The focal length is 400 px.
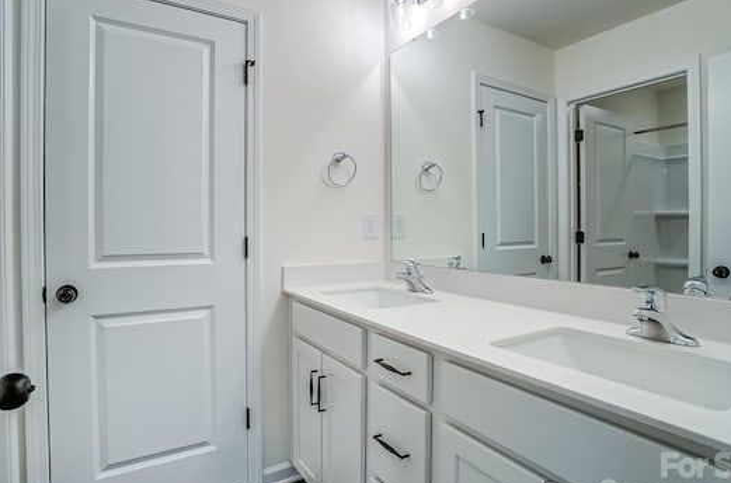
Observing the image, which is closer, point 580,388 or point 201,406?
point 580,388

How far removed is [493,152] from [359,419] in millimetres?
1139

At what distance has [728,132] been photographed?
1.01m

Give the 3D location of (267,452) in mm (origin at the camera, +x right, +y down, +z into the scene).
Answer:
(-442, 946, 1803)

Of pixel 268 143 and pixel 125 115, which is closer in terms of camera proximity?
pixel 125 115

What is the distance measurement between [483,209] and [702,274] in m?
0.76

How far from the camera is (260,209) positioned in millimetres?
1761

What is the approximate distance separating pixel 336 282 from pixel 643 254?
1241mm

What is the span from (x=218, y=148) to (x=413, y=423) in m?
1.28

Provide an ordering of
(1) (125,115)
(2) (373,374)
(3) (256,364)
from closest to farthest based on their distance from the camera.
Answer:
1. (2) (373,374)
2. (1) (125,115)
3. (3) (256,364)

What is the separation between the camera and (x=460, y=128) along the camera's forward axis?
71.0 inches

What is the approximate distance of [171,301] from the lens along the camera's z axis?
1.59 metres

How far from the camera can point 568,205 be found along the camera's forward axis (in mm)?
1385

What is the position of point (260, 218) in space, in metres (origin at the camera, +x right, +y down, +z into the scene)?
(-0.47, -0.10, 1.76)

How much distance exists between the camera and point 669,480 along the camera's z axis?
62 centimetres

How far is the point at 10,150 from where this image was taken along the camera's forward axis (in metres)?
1.30

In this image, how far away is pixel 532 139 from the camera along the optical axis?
1.50 metres

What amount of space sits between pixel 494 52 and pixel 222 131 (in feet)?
3.79

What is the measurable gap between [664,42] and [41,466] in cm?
236

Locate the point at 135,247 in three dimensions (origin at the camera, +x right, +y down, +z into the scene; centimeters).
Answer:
(-88, 2, 152)

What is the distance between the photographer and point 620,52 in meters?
1.22

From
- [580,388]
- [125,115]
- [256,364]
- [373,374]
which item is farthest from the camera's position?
[256,364]
